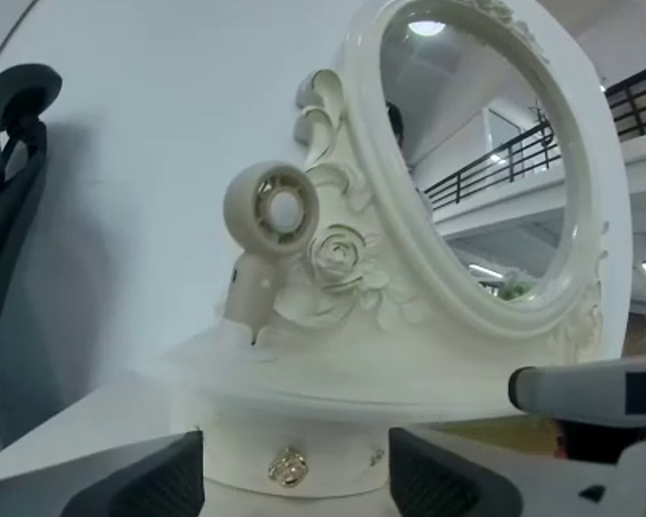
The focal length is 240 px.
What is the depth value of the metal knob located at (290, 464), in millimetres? 121 mm.
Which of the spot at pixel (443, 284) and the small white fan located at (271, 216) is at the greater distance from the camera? The spot at pixel (443, 284).
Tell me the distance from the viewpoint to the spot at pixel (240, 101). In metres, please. 0.310 m.
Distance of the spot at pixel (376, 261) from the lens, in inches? 10.8 in.
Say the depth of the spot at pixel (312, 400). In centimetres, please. 11.3 cm.
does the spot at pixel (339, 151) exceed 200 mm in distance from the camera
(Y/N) Y.
